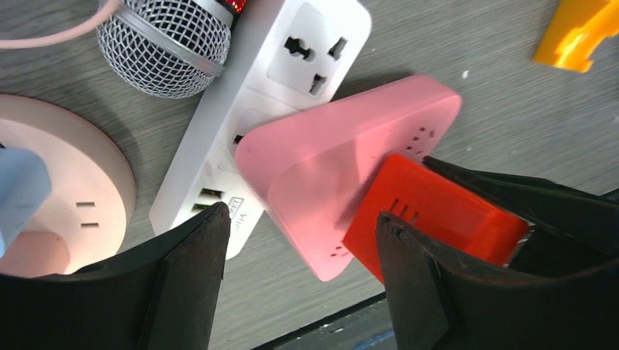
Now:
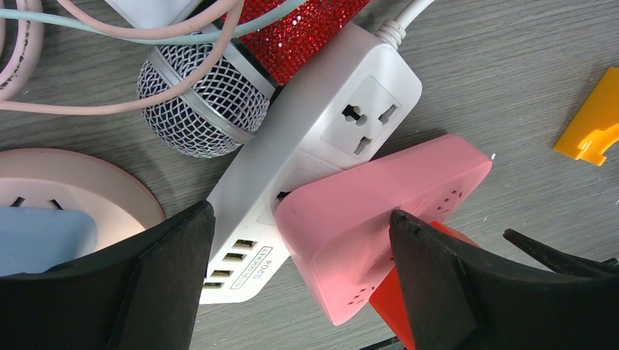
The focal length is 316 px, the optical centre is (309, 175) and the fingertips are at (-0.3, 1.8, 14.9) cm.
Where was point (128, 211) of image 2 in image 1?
[78, 149]
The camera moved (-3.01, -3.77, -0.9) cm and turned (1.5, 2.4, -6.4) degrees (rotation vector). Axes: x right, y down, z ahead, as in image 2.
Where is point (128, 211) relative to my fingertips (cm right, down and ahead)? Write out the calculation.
Same point in image 1: (78, 149)
Lens distortion: small
With the camera's turn undone = (78, 149) rotated by (-1.5, -2.4, 6.4) degrees = (62, 130)
Shift in y = 130 − 211 = -81 px
Pixels from centre = 130 − 175 = -45 px
Depth = (focal length × move down − pixels from centre × move ahead) ÷ shift = (316 × (-3.77) − (-45) × (-0.9)) ÷ (-81) = (-1191.32 − 40.5) ÷ (-81) = -1231.82 ÷ (-81) = 15.2 cm
Right of the camera = (x − centre x) × depth ÷ focal length = (128 − 309) × 15.2 ÷ 316 = -8.7 cm
Down from the camera = (y − centre y) × depth ÷ focal length = (211 − 175) × 15.2 ÷ 316 = 1.7 cm
From the fingertips = (right, down, depth) − fingertips = (-8.7, 1.7, 15.2) − (-0.3, 1.8, 14.9) = (-8.4, -0.1, 0.3) cm
Would the fingertips close on that exact spot? no
